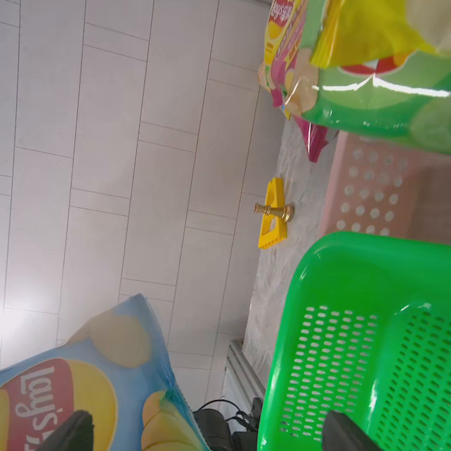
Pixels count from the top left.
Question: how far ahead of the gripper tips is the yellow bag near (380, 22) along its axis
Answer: about 10.2 cm

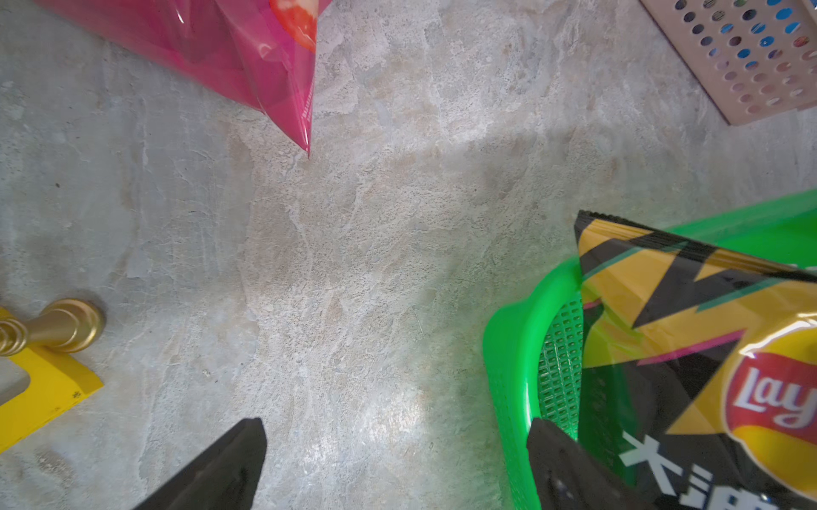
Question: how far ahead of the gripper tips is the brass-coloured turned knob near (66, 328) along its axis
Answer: about 6.7 cm

